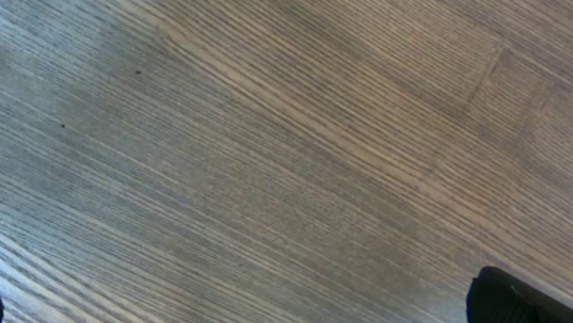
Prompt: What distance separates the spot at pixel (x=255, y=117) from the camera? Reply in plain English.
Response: 24.6 cm, roughly.

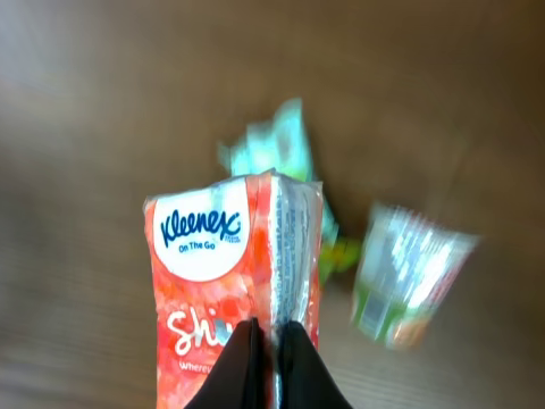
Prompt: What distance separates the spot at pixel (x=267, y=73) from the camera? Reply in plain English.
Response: 34.6 cm, roughly.

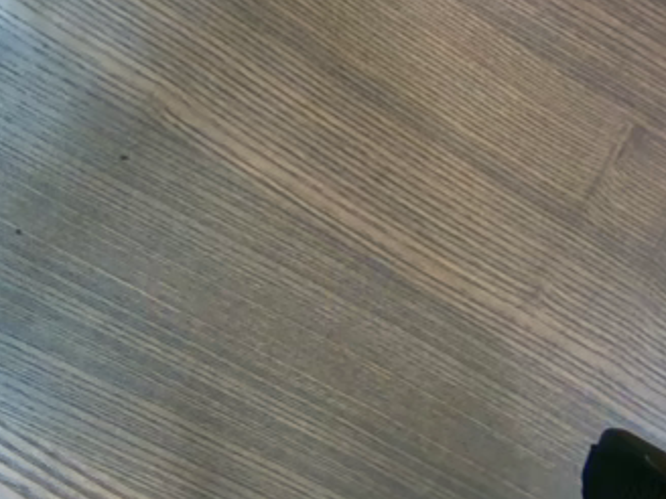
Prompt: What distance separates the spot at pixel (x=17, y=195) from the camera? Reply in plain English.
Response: 22.7 cm, roughly.

